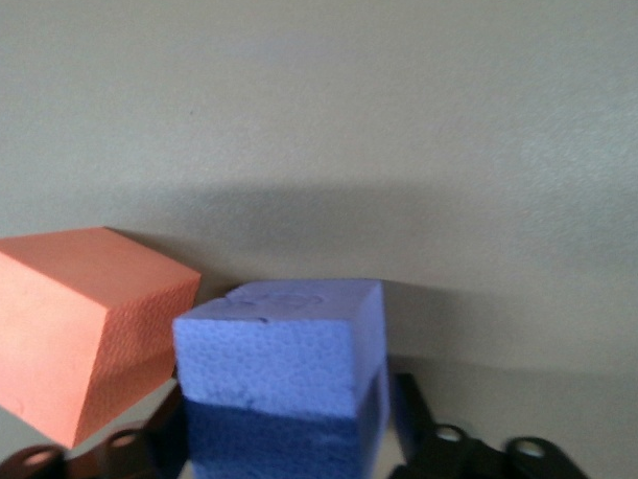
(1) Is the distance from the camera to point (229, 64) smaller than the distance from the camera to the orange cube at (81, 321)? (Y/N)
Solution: N
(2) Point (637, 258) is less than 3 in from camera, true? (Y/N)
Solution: N
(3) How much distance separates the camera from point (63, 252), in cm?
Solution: Close to 16.3 cm.
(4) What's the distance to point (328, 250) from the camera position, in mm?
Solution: Approximately 173 mm.
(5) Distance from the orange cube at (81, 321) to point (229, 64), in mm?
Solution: Close to 119 mm.
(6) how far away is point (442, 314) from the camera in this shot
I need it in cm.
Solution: Somewhere near 16.3 cm.
